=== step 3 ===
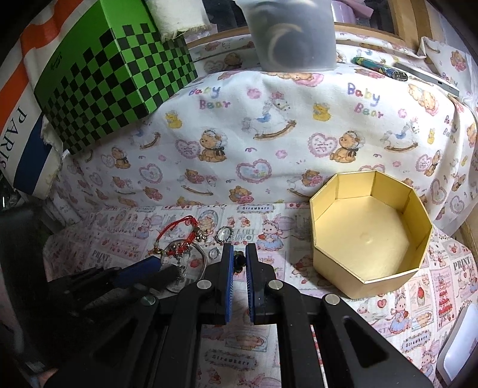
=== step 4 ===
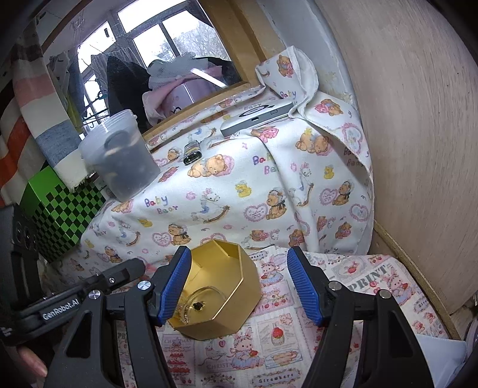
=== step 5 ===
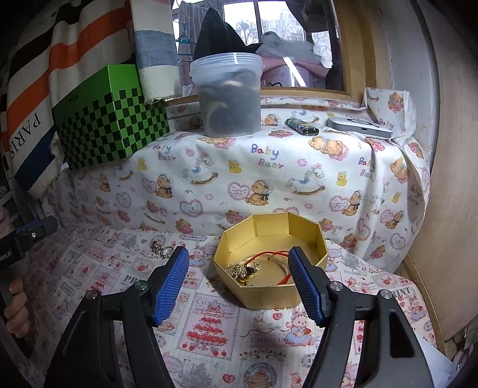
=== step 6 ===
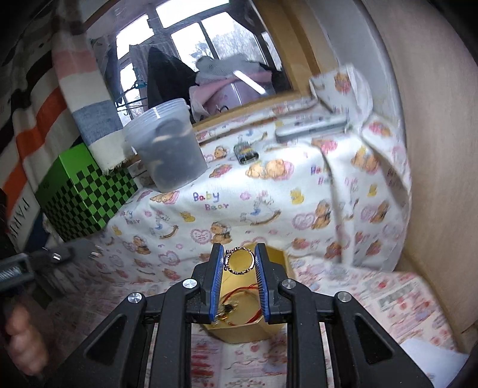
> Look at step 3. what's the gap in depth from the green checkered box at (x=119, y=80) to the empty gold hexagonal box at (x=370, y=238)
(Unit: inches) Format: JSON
{"result_in": 1.8}
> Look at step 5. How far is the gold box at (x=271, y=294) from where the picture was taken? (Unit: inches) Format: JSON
{"result_in": 5.8}
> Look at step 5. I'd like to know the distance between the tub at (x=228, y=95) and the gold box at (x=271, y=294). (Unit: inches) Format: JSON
{"result_in": 8.4}
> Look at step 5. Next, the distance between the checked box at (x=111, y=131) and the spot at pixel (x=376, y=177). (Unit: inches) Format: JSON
{"result_in": 13.4}
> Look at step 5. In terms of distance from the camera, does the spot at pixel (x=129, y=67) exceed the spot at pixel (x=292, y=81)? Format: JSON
{"result": false}
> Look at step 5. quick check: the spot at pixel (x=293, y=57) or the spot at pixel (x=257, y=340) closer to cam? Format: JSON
{"result": "spot at pixel (x=257, y=340)"}
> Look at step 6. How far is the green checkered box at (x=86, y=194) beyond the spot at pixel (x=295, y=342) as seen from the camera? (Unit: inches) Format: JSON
{"result_in": 6.1}
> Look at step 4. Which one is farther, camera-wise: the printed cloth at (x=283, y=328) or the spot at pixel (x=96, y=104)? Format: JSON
{"result": "spot at pixel (x=96, y=104)"}
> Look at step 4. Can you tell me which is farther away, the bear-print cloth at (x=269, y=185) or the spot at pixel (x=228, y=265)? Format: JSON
{"result": "spot at pixel (x=228, y=265)"}
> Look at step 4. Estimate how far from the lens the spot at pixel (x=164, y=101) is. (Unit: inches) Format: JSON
{"result_in": 12.4}
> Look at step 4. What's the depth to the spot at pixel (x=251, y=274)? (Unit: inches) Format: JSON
{"result_in": 7.1}
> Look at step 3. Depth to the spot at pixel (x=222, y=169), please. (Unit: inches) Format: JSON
{"result_in": 7.6}
